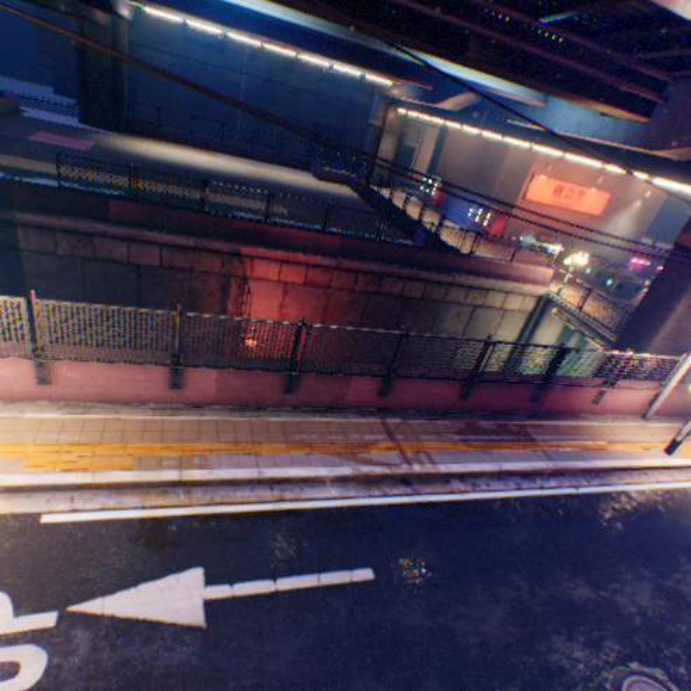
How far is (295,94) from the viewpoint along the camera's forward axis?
46100 mm

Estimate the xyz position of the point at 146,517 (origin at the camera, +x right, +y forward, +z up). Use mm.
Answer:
(-3248, 7054, -2826)

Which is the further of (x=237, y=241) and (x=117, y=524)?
(x=237, y=241)

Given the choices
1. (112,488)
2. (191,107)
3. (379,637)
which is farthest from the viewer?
(191,107)

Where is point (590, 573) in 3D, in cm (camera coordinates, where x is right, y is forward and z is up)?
(465, 834, -437)

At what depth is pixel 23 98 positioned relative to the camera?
38950mm

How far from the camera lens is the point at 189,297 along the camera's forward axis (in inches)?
757

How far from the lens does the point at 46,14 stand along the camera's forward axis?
125 ft

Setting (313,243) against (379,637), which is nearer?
(379,637)

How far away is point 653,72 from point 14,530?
19.5 metres

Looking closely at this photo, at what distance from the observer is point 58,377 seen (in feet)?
27.3

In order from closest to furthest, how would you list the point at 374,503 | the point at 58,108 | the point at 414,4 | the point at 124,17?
the point at 374,503, the point at 414,4, the point at 124,17, the point at 58,108

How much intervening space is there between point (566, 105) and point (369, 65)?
13278 mm

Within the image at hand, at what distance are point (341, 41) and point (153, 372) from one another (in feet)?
47.8

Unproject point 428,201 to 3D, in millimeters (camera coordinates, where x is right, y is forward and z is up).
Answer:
(7042, 39657, 12222)

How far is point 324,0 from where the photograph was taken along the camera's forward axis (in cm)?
1139

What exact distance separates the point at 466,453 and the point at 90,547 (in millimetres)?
7701

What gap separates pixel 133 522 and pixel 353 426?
16.2ft

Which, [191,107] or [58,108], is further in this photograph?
[191,107]

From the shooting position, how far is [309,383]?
10.0m

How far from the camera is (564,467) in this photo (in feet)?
35.5

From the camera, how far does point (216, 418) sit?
365 inches

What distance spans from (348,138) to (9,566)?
52134 mm
